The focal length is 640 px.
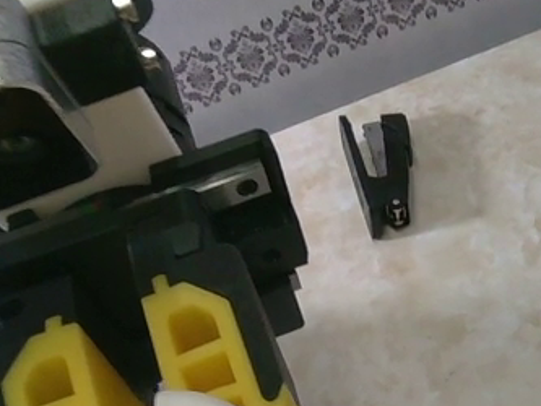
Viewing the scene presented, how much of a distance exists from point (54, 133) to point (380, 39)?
0.653 metres

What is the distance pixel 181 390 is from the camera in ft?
0.421

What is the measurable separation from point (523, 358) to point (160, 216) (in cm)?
31.1

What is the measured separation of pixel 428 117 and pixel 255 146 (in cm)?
49.6

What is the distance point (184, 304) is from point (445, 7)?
0.664 m

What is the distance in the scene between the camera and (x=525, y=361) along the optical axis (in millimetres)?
388

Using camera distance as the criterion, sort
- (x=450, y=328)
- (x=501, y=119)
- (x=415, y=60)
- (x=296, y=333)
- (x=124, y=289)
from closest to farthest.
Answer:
1. (x=124, y=289)
2. (x=450, y=328)
3. (x=296, y=333)
4. (x=501, y=119)
5. (x=415, y=60)

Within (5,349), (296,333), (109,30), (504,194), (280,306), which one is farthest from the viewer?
(504,194)

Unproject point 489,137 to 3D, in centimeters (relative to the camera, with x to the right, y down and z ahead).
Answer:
(20.3, -6.1, 58.0)

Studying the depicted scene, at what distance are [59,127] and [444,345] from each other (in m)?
0.352

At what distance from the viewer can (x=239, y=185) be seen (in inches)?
7.03

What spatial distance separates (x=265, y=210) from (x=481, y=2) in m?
0.639

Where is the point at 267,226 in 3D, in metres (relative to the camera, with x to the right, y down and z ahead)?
(-0.001, 0.007, 0.187)

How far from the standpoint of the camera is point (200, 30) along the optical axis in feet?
2.296

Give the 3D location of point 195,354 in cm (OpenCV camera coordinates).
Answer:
(-1.7, 3.4, 14.4)

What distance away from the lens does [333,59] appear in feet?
2.426

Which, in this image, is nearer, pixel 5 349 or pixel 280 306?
pixel 5 349

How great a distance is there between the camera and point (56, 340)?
149 mm

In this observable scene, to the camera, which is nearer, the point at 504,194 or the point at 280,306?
the point at 280,306

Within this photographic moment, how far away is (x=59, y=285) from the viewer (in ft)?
0.527

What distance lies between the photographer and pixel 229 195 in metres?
0.176

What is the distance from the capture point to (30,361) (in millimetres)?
148
